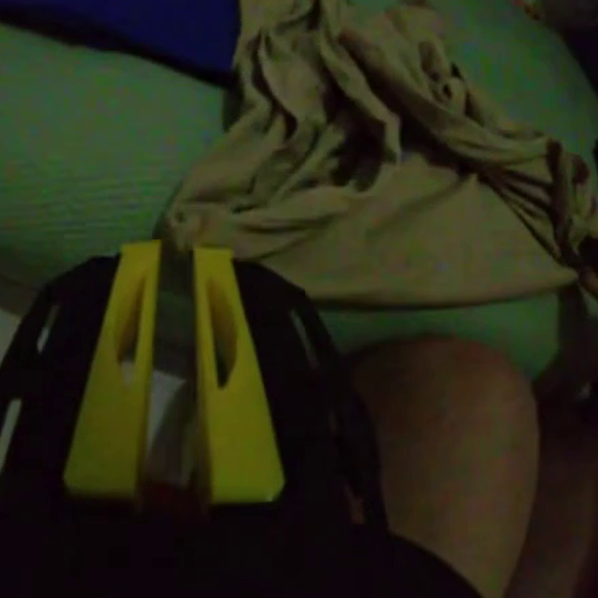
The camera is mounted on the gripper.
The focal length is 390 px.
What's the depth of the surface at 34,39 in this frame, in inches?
8.5
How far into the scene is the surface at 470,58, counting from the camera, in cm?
54.2
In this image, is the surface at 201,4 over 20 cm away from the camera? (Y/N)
Y
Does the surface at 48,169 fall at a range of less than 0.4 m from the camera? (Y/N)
Y
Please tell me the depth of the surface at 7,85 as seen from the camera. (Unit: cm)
20.4
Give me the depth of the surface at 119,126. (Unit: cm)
24.7
